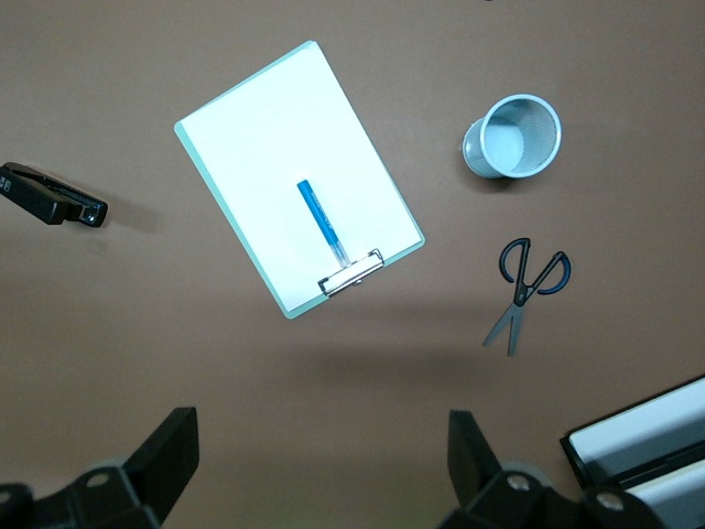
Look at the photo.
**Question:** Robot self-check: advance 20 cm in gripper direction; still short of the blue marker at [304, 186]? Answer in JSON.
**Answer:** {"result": true}

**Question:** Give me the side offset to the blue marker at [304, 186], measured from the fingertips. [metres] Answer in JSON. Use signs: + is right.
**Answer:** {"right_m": -0.052}

